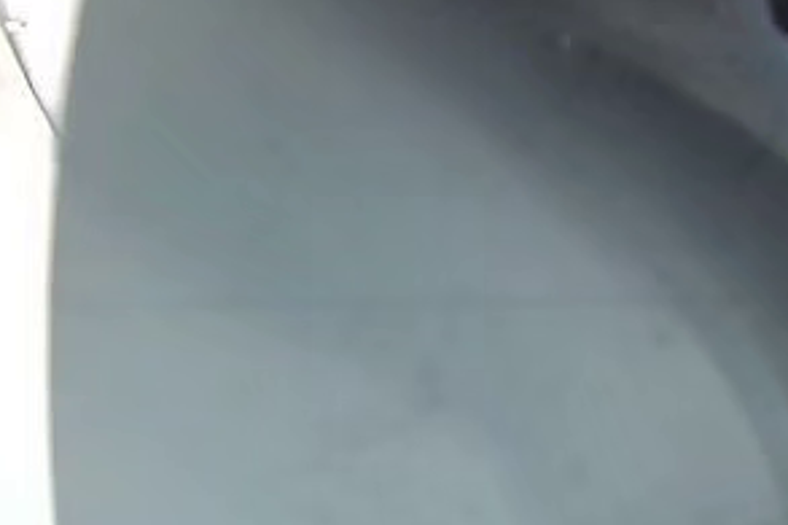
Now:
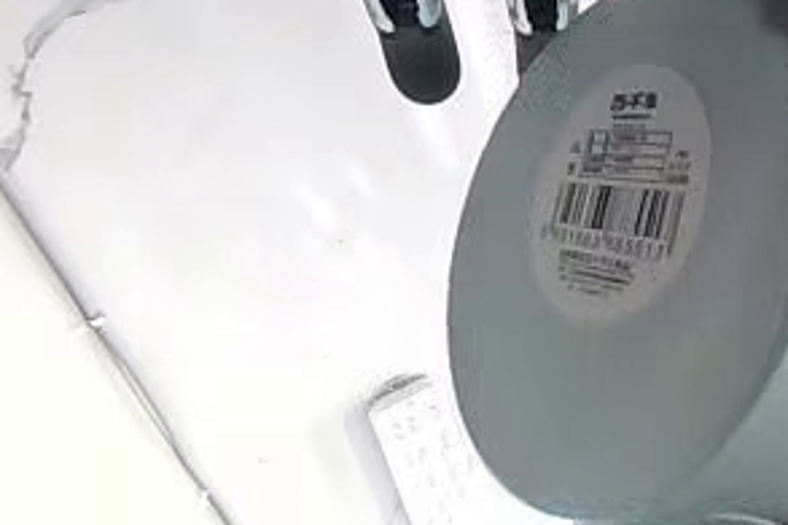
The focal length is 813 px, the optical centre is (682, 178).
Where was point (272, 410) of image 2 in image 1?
hidden
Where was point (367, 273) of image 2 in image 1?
hidden
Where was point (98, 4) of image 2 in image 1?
hidden
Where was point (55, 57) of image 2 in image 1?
hidden
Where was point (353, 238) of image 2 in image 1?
hidden
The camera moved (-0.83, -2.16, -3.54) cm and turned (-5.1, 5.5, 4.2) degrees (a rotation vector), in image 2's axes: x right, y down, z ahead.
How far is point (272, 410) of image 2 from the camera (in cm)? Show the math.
In image 1: hidden, so can't triangulate
Depth ≈ 68.0 cm
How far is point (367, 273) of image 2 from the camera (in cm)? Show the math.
In image 1: hidden, so can't triangulate
Depth ≈ 69.7 cm
